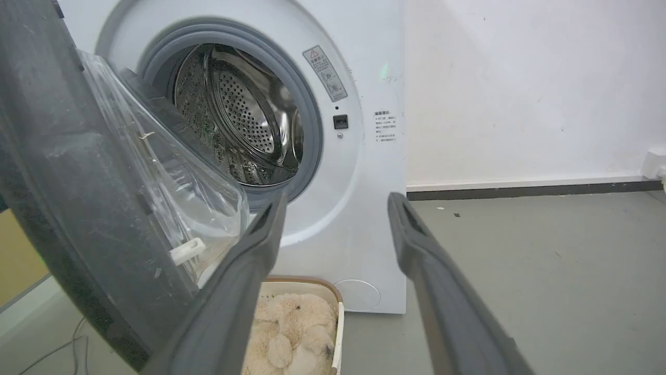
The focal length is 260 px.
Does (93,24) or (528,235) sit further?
(528,235)

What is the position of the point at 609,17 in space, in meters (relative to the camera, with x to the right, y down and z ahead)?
(0.738, -0.454, 0.626)

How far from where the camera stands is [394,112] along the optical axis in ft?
1.19

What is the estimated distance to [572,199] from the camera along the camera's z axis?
0.89 metres

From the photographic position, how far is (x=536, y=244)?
745 mm

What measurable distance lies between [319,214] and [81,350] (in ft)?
2.53

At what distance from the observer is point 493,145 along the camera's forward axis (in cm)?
84.3

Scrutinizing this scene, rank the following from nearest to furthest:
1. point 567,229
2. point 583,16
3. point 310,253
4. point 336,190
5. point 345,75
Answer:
point 345,75 → point 336,190 → point 310,253 → point 583,16 → point 567,229

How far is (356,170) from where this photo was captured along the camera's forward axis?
16.99 inches

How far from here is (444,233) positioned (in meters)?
0.84

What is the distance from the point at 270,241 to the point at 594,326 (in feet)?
2.55

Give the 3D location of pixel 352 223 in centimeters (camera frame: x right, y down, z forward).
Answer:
(3.8, 6.8, 47.6)

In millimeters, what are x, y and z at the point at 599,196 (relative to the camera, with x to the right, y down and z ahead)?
(956, 32, 877)

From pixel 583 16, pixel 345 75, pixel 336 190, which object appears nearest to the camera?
pixel 345 75

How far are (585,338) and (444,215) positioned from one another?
0.48 m

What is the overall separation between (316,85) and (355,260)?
338 mm

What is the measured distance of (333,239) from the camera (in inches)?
19.82

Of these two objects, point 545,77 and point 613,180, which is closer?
point 545,77

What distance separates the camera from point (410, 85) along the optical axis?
2.574 feet

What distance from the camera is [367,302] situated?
1.910 feet

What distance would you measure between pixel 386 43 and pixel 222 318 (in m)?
0.35

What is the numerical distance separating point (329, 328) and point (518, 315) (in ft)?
1.47

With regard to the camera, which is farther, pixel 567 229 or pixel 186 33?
pixel 567 229
